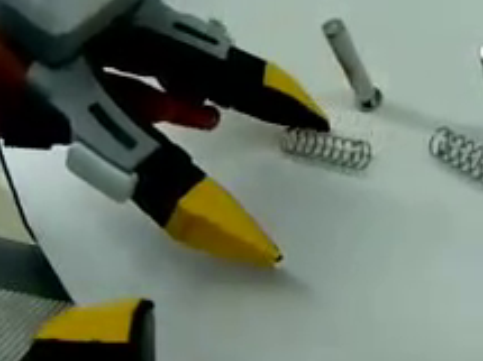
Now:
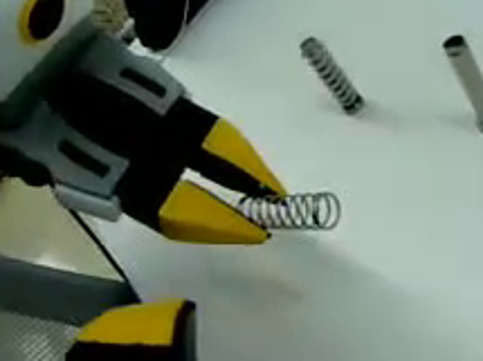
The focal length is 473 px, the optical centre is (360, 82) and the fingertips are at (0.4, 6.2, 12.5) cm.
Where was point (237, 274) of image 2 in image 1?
[166, 258]
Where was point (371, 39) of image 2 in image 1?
[268, 19]
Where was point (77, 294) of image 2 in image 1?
out of view
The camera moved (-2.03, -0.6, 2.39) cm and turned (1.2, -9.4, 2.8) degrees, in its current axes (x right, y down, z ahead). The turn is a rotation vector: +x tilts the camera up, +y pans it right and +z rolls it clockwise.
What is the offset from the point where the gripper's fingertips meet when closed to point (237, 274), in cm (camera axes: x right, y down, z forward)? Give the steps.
In image 1: (166, 258)
Lens distortion: too large to triangulate
Depth ≈ 25.7 cm
Right of the camera ≈ -7.3 cm
Down from the camera ≈ 11.4 cm
From the fingertips = (right, down, depth) - fingertips = (-7.3, 11.4, 25.7) - (0.4, 6.2, 12.5) = (-7.7, 5.2, 13.2) cm
Between the fingers? no
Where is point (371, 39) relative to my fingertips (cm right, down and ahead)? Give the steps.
In image 1: (268, 19)
Lens distortion: too large to triangulate
Depth ≈ 36.5 cm
Right of the camera = (x - centre x) * depth / focal length = (371 - 360) * 36.5 / 473 = 0.8 cm
Down from the camera = (y - centre y) * depth / focal length = (39 - 82) * 36.5 / 473 = -3.3 cm
From the fingertips = (right, down, depth) - fingertips = (0.8, -3.3, 36.5) - (0.4, 6.2, 12.5) = (0.4, -9.5, 24.0) cm
Between the fingers? no
